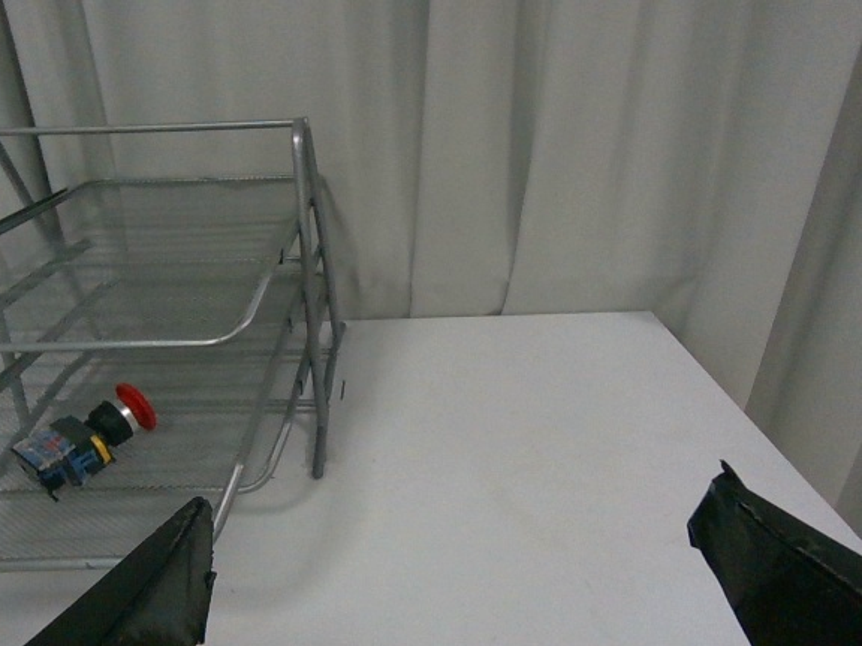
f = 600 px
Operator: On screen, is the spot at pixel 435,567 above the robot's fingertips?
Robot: No
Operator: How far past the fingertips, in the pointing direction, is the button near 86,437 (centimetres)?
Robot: Approx. 25 centimetres
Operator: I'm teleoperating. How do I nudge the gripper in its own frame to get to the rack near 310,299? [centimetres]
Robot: 7 centimetres to the left, 13 centimetres down and 38 centimetres forward
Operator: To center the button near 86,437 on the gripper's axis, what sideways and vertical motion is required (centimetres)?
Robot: 21 centimetres to the left and 17 centimetres down
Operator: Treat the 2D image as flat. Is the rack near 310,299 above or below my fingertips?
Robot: Above
